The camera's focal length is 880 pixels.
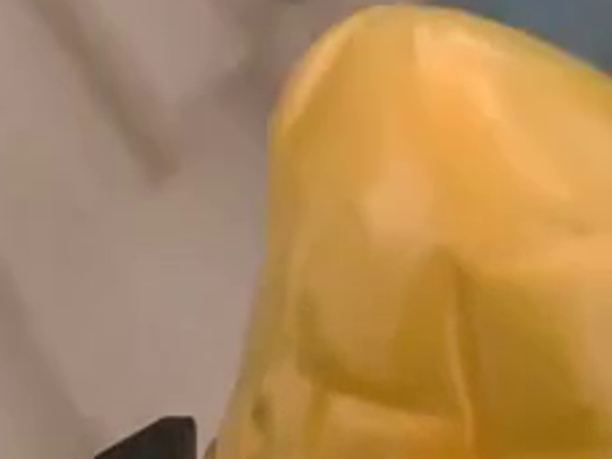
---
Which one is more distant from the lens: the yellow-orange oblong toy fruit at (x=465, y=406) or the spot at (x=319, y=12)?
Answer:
the spot at (x=319, y=12)
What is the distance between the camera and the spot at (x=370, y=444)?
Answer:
~2.7 inches
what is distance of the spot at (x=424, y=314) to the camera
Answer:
~2.7 inches
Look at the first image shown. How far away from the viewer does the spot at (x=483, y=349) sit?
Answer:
~2.6 inches
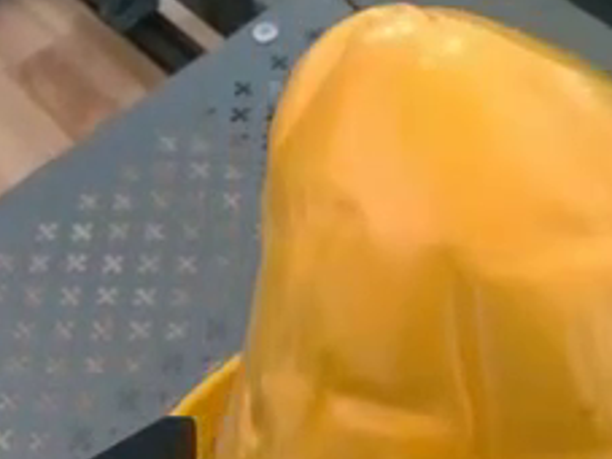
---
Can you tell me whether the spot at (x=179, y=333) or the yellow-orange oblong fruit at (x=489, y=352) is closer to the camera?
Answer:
the yellow-orange oblong fruit at (x=489, y=352)
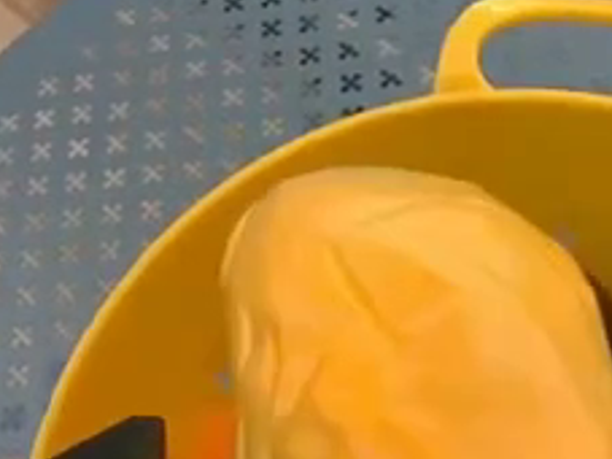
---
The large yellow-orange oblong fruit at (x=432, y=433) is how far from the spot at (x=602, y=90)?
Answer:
~6.7 inches
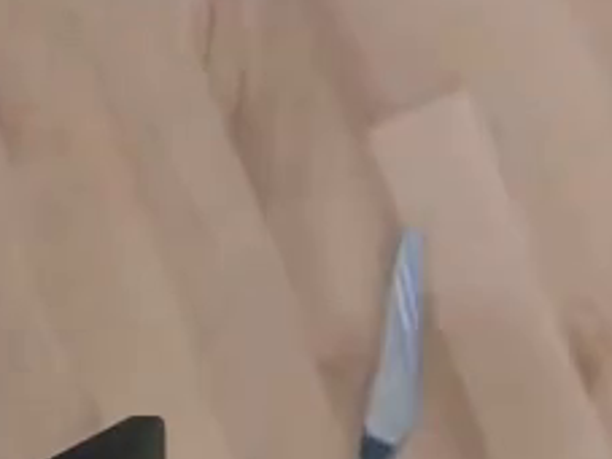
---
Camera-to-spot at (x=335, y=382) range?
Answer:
~13.3 inches
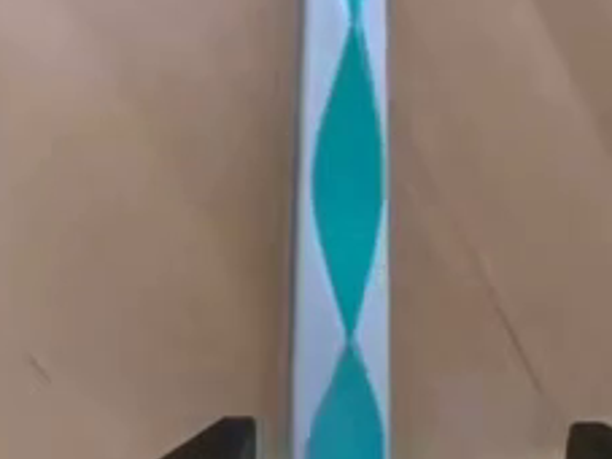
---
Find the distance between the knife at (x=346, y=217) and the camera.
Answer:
~3.9 inches
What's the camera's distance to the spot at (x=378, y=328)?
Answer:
~3.9 inches
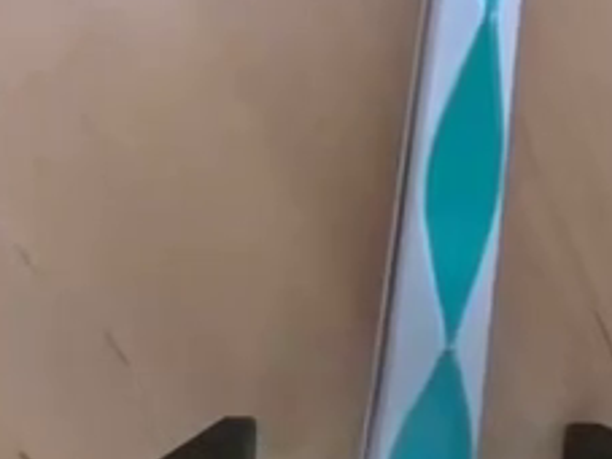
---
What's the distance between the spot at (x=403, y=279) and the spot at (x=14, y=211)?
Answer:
~1.9 inches
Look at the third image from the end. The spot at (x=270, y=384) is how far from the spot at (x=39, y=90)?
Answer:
~6.2 inches
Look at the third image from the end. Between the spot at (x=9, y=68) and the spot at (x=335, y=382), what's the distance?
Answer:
~7.5 inches
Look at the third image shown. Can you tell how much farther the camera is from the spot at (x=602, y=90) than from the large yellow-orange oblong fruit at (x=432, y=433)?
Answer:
~5.7 inches
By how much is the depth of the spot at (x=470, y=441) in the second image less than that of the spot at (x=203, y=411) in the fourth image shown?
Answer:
11.1 inches
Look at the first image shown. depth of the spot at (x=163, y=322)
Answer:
~13.3 inches
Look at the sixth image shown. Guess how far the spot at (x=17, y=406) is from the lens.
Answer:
~4.5 inches
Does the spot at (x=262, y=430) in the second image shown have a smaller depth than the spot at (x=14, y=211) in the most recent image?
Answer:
yep
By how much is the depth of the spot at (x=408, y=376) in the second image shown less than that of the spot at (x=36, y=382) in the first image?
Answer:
10.6 inches
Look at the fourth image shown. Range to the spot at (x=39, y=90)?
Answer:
~14.9 inches
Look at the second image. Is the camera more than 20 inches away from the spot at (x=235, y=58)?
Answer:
nope
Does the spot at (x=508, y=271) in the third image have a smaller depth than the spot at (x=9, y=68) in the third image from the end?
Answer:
yep
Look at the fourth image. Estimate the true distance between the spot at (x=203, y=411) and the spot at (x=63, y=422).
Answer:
~2.4 inches
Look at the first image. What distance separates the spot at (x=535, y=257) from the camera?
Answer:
~2.7 inches
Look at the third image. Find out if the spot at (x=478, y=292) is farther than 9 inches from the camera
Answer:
nope
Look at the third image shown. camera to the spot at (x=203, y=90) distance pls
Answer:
~10.2 inches
